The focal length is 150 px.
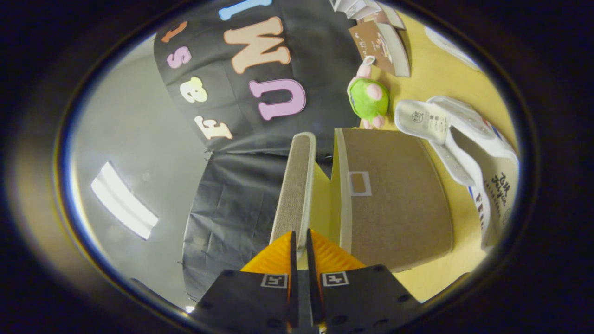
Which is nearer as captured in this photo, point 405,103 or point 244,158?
point 405,103

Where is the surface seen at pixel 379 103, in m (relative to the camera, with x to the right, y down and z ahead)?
(0.192, -0.193, 0.296)

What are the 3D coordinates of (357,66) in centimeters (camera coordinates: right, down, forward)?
(27.8, -59.4, 52.3)

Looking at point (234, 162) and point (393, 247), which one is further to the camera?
point (234, 162)

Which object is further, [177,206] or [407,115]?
[177,206]

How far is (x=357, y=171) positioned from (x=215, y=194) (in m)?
1.185

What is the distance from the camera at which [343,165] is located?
0.654ft

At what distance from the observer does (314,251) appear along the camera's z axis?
0.099m

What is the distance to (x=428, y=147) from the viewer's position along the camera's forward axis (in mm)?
191

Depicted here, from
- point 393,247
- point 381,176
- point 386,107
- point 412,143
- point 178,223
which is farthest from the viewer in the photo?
point 178,223

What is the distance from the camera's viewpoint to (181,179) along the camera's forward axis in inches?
44.01

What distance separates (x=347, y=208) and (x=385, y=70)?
0.354 meters

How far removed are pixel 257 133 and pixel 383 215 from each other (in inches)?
41.96

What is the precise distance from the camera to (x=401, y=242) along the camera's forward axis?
11.9 cm

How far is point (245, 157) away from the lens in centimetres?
118.8

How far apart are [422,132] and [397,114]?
3.7 cm

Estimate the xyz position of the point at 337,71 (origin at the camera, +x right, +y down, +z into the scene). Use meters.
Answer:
(0.182, -0.574, 0.576)

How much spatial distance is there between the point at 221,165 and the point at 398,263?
1362 mm

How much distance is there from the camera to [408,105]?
0.119m

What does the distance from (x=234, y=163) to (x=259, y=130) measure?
39.9 cm

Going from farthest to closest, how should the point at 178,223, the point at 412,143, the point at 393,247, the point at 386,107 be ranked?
the point at 178,223, the point at 386,107, the point at 412,143, the point at 393,247

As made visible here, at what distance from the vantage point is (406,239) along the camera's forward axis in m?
0.119

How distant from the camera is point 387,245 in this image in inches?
4.76
